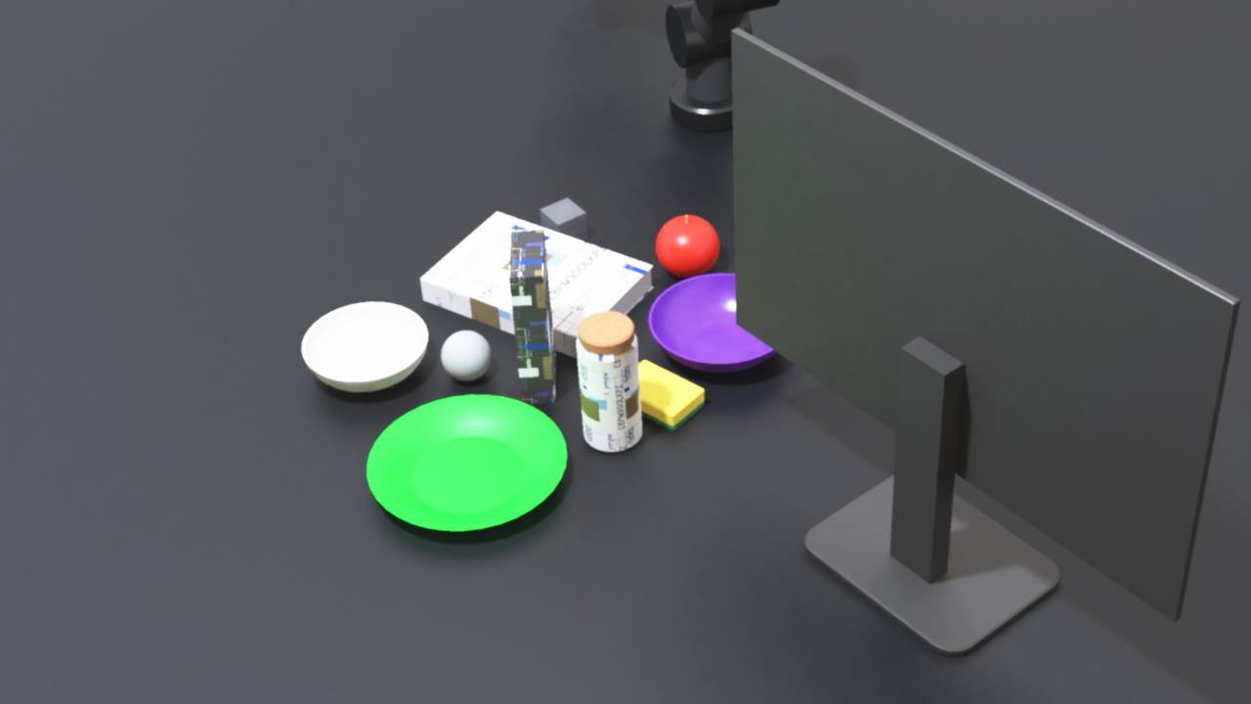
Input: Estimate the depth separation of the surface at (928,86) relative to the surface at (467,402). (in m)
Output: I'd say 0.50 m.
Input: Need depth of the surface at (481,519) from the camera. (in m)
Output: Approximately 2.05 m.
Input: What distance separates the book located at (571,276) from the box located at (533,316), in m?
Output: Approximately 0.22 m.
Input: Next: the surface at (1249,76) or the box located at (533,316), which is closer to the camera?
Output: The box located at (533,316) is closer.
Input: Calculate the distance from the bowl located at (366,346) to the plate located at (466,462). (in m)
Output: Around 0.24 m, point to point.
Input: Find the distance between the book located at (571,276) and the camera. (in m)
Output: Roughly 2.34 m from the viewpoint.
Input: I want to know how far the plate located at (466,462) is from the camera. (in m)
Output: Maybe 2.13 m.
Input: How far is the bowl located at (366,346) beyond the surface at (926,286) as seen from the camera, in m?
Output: by 0.51 m
